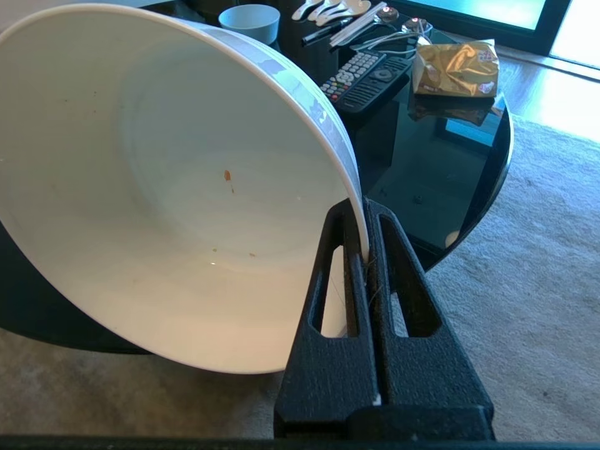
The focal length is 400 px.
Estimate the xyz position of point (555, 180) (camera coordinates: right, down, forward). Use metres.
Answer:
(0.772, -0.135, 1.158)

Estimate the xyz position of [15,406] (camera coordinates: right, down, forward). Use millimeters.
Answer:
(-553, 355, 820)

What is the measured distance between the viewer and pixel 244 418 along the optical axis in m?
0.77

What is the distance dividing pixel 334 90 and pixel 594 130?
3.766 ft

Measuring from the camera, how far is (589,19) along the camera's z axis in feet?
5.22

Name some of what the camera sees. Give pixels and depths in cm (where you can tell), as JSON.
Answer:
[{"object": "rug", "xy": [551, 280], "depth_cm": 92.6}, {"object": "dish", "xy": [134, 187]}]

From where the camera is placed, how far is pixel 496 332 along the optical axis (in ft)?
2.77

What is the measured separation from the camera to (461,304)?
89.8 centimetres

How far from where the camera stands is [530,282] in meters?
0.93

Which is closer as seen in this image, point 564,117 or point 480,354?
point 480,354

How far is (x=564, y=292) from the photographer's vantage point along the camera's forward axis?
0.90 metres

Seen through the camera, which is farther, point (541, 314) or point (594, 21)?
point (594, 21)

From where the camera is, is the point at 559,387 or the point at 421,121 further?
the point at 559,387

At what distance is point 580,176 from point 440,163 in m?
0.89

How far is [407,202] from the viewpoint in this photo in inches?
20.21

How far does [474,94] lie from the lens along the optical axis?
0.65 metres

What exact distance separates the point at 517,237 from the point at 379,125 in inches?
24.65

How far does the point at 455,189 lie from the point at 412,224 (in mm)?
90
